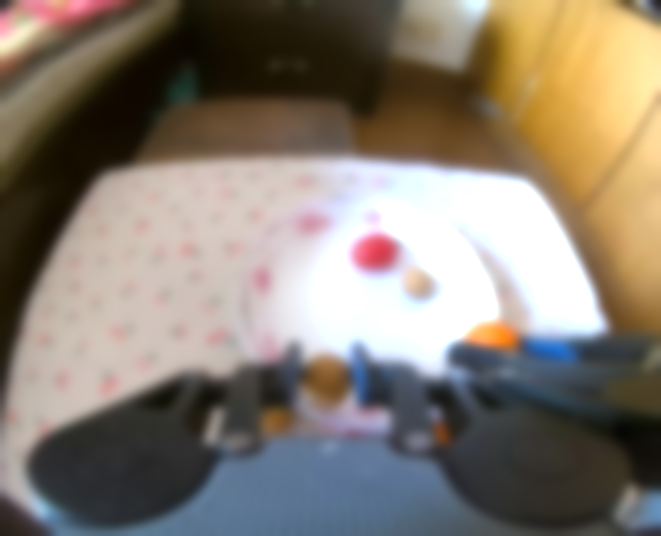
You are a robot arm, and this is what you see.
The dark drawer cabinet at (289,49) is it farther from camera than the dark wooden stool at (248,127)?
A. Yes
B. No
A
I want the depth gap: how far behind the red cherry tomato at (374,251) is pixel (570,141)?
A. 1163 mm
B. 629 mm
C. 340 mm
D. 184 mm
C
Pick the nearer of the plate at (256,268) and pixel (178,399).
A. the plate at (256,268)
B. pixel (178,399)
B
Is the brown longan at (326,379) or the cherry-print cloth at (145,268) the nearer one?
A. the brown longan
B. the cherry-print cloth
A
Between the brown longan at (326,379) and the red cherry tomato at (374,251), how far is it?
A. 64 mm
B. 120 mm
B
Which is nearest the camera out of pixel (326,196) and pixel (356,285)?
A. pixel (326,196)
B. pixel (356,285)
B
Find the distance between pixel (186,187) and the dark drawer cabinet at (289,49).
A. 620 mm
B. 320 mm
A
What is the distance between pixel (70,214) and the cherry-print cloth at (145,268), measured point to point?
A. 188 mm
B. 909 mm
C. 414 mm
A
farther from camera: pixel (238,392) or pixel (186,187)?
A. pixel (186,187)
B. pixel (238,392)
A
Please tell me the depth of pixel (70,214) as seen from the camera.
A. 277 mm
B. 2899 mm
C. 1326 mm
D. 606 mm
A
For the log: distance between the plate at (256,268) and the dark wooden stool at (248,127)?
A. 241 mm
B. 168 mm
A
